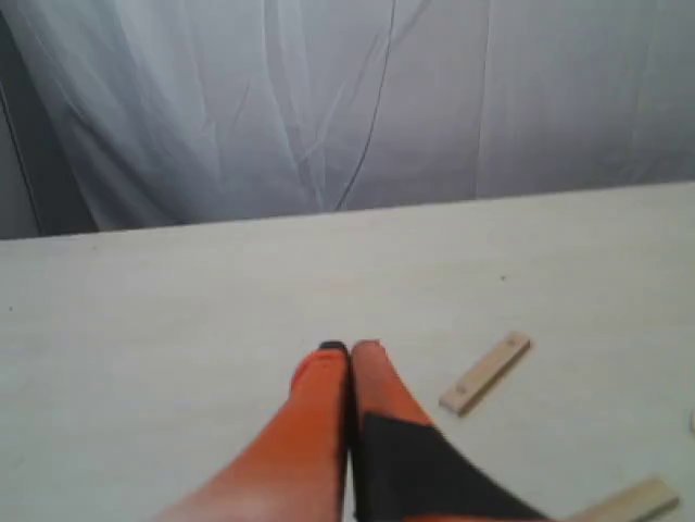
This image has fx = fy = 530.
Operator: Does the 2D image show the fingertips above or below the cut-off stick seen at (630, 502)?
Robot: The fingertips appear above the cut-off stick seen at (630, 502) in the 2D image.
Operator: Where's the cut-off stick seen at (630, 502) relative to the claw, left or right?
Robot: Right, as far as I can tell.
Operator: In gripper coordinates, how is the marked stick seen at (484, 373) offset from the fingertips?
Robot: Move 107 millimeters to the right, 176 millimeters down and 256 millimeters forward.
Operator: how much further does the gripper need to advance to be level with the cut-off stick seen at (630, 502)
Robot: Estimated 145 millimeters.
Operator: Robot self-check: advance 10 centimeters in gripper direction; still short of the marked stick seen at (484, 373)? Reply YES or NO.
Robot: YES
